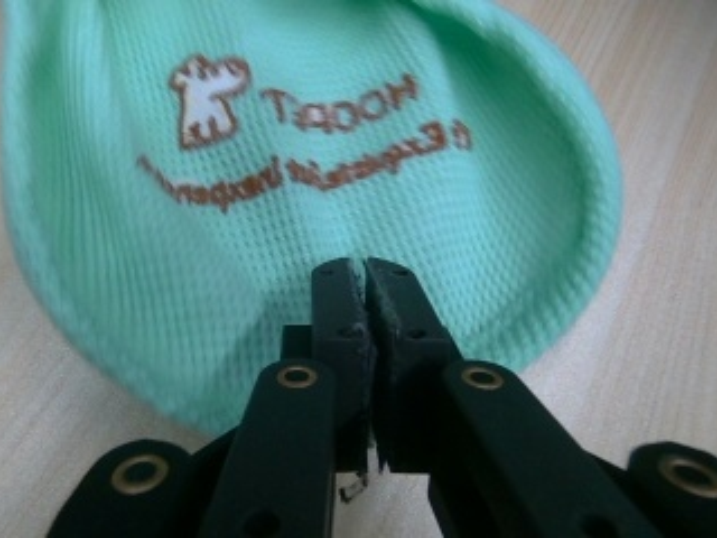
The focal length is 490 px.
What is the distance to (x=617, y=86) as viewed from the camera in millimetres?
155

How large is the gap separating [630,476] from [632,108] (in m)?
0.129

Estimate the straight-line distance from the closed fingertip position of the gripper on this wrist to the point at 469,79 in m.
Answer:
0.061

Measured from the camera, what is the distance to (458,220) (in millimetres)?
104

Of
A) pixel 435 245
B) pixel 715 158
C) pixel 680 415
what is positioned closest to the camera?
pixel 435 245

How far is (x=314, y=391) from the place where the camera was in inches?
2.63

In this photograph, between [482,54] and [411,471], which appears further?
[482,54]

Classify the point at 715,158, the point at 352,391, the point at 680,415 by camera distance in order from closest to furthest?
1. the point at 352,391
2. the point at 680,415
3. the point at 715,158

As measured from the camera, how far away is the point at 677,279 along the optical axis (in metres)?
0.136

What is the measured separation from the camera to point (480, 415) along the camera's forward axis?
0.063m

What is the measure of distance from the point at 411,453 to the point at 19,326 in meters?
0.086

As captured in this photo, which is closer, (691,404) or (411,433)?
(411,433)

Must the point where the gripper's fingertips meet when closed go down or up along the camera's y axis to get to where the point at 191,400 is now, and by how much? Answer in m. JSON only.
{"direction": "down", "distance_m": 0.017}

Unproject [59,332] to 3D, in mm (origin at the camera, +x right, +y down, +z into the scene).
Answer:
(-61, 13, 94)

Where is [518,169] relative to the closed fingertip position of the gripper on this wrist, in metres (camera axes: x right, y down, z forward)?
(0.037, -0.030, 0.004)

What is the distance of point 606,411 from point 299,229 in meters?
0.085

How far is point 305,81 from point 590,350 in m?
0.094

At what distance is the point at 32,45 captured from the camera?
3.84 inches

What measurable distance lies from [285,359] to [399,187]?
47mm

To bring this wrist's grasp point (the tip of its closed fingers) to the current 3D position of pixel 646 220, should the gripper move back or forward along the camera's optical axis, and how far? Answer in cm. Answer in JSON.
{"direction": "forward", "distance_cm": 2.7}

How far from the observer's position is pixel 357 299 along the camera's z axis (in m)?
0.086

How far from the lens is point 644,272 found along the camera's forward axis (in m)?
0.135

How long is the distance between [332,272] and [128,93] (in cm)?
5.9

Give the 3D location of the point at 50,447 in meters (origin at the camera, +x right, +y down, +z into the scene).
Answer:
(-0.063, 0.036, 0.093)

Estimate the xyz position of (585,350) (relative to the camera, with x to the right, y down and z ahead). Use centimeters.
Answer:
(5.5, 2.0, 12.3)

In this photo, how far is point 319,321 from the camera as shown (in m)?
0.079

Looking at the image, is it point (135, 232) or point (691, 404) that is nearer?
point (135, 232)
